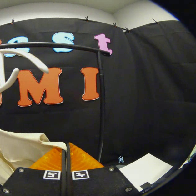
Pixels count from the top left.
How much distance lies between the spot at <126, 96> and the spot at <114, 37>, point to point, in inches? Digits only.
30.0
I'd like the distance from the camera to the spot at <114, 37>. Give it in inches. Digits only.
37.6
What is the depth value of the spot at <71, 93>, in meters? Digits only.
0.755
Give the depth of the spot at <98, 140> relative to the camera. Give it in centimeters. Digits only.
90.7
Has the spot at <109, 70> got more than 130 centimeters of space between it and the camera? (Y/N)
N.
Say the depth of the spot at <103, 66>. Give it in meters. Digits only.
0.882
